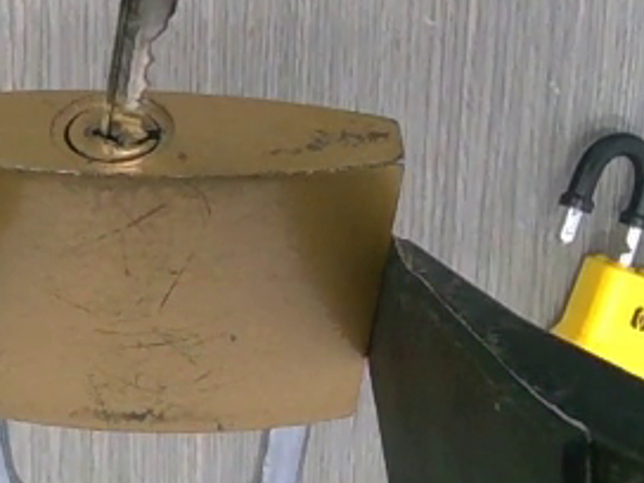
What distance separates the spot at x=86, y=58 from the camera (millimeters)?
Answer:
The camera is 303 mm from the spot at x=86, y=58.
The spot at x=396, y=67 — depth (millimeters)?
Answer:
330 mm.
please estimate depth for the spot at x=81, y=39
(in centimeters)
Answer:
30.1 cm or so.
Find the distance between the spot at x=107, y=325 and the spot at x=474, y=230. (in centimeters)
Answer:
I'd say 23.2 cm.
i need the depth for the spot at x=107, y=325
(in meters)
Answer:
Maybe 0.136 m.
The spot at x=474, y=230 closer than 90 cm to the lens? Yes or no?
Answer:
Yes.
